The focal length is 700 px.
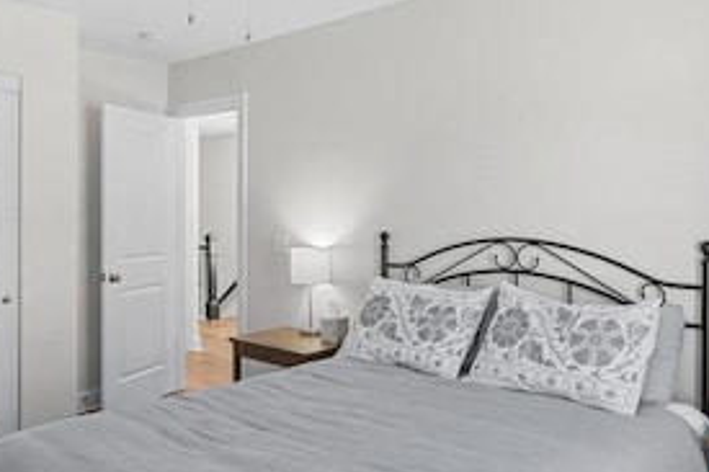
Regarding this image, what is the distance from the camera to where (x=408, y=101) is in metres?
3.78

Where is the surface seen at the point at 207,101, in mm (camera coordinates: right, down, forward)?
(-1068, -964, 4902)

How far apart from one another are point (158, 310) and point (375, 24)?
96.3 inches

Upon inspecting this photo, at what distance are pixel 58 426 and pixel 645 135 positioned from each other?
98.4 inches

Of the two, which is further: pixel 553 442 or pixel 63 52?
pixel 63 52

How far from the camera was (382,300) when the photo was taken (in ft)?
11.0

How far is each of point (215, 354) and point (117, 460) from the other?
451 cm

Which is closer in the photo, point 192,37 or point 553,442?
point 553,442

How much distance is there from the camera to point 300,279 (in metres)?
4.05

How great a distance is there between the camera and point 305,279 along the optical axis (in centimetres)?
404

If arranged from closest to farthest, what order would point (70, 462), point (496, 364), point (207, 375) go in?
point (70, 462) < point (496, 364) < point (207, 375)

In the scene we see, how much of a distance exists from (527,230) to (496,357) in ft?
2.41

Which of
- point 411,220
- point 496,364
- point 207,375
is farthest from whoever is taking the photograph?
point 207,375

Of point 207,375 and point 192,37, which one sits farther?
point 207,375

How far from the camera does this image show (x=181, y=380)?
16.6 feet

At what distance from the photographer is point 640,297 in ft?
9.93

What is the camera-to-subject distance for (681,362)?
9.59 feet

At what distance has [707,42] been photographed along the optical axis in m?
2.83

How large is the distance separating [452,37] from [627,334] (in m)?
1.71

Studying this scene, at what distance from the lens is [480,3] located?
3.47 m

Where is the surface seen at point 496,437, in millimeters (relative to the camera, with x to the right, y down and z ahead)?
(418, 606, 2226)

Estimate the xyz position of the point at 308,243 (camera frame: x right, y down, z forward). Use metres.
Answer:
(-0.31, 0.04, 4.34)

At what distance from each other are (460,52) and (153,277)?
8.46 ft
